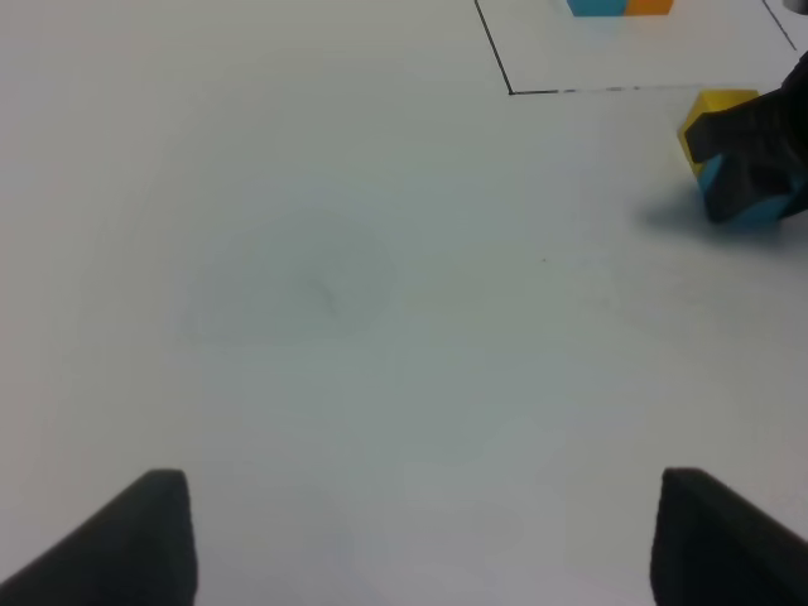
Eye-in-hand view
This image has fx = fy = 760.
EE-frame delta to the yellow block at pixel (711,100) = right by 190 millimeters, up by 4 millimeters, forward by 401 millimeters
